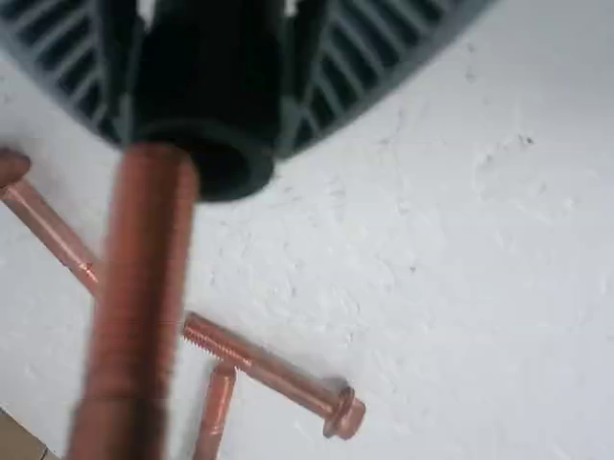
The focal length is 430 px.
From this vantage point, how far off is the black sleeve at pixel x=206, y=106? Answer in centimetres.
8.5 cm
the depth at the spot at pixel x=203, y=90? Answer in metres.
0.085 m
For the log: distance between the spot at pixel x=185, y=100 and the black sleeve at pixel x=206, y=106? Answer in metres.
0.004 m
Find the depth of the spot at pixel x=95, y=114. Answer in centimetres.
9.8 cm
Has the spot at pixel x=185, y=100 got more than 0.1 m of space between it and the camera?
no
